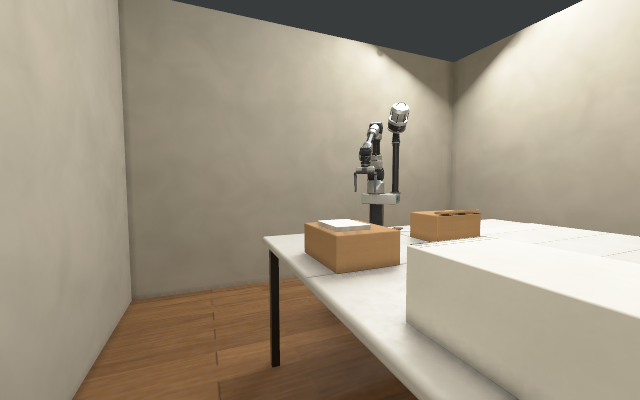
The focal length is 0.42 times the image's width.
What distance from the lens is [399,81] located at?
3.379m

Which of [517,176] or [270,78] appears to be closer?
[270,78]

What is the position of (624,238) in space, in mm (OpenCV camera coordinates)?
(1589, 201, 1459)

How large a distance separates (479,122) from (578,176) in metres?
1.201

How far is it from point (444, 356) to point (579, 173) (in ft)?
9.655

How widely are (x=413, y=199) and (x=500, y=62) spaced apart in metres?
1.791

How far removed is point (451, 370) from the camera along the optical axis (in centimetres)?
45.3

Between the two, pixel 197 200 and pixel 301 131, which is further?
pixel 301 131

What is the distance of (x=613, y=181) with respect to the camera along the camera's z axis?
2286mm

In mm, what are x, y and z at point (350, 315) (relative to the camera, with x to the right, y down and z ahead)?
(70, 266, 644)

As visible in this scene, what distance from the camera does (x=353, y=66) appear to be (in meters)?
3.130

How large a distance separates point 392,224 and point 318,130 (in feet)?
4.802

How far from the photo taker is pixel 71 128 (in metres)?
1.402

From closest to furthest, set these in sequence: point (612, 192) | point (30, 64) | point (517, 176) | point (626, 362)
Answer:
1. point (626, 362)
2. point (30, 64)
3. point (612, 192)
4. point (517, 176)

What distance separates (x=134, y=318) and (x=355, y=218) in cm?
224.9

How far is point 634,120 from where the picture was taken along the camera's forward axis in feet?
7.107

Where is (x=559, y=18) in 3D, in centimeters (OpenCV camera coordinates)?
(222.6, -168.7, 259.9)

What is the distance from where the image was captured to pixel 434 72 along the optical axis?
3.577 metres

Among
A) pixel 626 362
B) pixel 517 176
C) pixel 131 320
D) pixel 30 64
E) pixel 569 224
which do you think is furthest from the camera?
pixel 517 176

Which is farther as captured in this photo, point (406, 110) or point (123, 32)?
point (123, 32)

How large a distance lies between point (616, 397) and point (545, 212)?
3105mm

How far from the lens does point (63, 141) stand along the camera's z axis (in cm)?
131.7

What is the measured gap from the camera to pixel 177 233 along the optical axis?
8.344 ft
